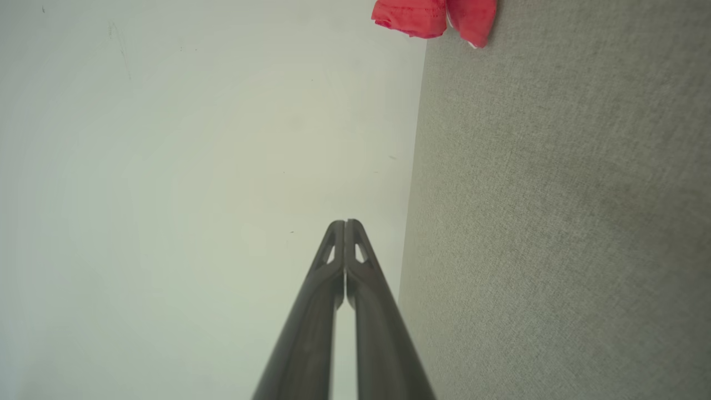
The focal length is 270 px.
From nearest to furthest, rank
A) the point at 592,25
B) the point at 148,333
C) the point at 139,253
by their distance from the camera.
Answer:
the point at 592,25 < the point at 139,253 < the point at 148,333

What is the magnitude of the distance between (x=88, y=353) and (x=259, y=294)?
609 mm

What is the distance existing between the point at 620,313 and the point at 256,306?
84.1 cm

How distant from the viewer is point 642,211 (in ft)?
0.367

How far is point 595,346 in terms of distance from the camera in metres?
0.135

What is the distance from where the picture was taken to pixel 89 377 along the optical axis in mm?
851

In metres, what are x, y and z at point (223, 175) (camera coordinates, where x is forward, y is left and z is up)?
(0.601, 0.290, 0.052)

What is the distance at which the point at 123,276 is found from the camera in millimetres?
736

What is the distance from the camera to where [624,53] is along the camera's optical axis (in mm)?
115

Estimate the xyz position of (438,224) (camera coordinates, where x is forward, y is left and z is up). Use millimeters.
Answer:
(335, -102, -32)

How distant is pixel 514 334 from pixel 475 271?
0.194 feet

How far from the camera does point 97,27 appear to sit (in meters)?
0.449

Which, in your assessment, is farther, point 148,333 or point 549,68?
point 148,333

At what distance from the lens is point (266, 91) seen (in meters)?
0.526

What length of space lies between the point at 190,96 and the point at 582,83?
0.598 metres

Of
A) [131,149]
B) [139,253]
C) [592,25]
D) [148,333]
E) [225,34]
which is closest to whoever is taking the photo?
[592,25]

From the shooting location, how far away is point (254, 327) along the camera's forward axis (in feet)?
2.768

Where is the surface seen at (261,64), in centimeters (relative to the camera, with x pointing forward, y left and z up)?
(50.3, 17.3, 25.0)

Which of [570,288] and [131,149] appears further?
[131,149]

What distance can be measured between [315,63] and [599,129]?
0.476 m

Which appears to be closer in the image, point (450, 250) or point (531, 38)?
point (531, 38)

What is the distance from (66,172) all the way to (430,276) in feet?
2.571

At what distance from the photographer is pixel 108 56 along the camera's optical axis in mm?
473
